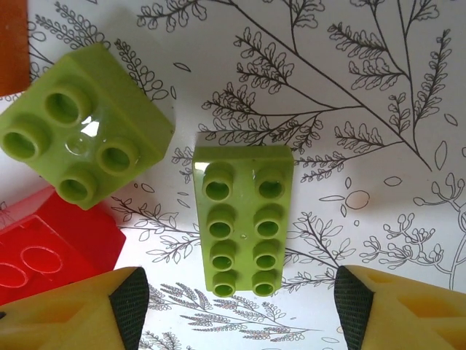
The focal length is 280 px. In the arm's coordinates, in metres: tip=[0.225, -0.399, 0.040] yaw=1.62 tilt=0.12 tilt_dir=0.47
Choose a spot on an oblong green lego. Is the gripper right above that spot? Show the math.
Oblong green lego: at (240, 221)
Where the gripper would land: (238, 251)
Error right in the image ≈ 0.001 m
Error up in the image ≈ 0.013 m
Image right, in the arm's axes = (cos(yaw), sin(yaw)) = (cos(1.62), sin(1.62)) = (-0.049, 0.999)
Image up, in the arm's axes = (-sin(yaw), cos(yaw)) = (-0.999, -0.049)
Move = error right · image right + error up · image up = 0.001 · (-0.049, 0.999) + 0.013 · (-0.999, -0.049) = (-0.013, 0.000) m
Target = tip + move = (0.225, -0.399) + (-0.013, 0.000) = (0.212, -0.399) m
Length of the move = √((-0.013)² + 0.000²) = 0.013 m
Lined up (within 0.02 m)? 0.013 < 0.02, so yes
